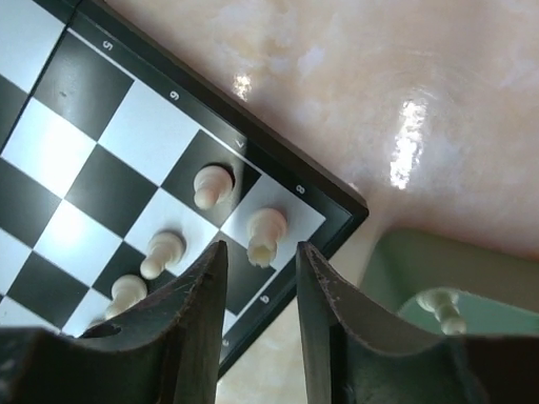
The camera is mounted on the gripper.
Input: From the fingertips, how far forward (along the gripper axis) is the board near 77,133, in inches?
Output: 1.9 in forward.
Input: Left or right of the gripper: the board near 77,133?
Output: Left.
